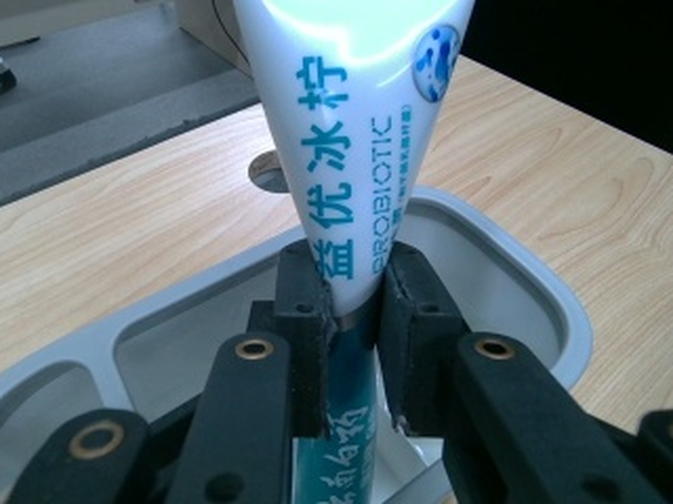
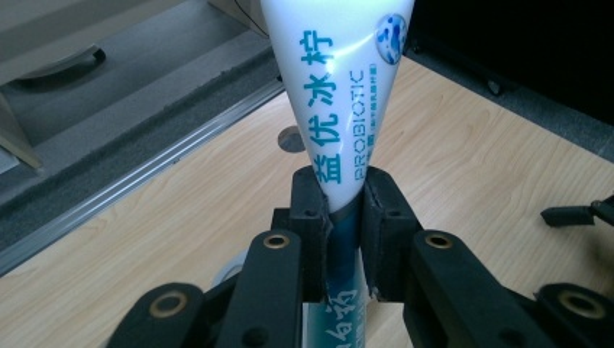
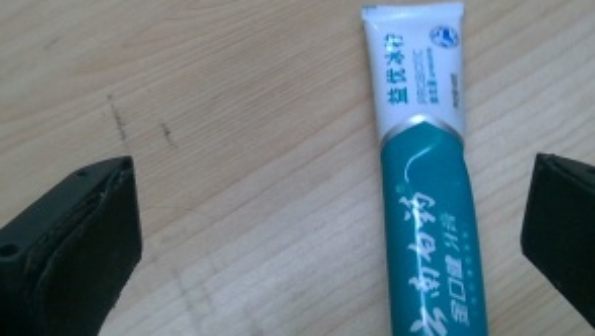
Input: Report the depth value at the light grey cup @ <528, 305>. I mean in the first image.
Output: 5.4 inches.
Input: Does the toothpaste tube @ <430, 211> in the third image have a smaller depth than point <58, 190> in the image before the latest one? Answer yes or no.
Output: Yes.
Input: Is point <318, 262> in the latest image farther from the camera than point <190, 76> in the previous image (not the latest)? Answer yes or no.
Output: No.
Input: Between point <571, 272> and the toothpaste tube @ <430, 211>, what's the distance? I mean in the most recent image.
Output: 2.9 inches.
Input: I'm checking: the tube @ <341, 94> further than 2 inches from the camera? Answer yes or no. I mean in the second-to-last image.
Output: Yes.
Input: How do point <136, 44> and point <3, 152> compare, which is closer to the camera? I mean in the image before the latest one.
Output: Point <3, 152>.
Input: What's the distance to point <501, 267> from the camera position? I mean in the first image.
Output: 5.6 inches.
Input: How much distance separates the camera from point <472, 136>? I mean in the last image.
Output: 7.4 inches.
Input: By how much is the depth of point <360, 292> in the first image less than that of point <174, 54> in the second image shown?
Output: 58.2 inches.
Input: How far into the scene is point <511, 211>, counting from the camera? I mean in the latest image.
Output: 6.9 inches.
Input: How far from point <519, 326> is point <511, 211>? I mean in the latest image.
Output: 1.7 inches.
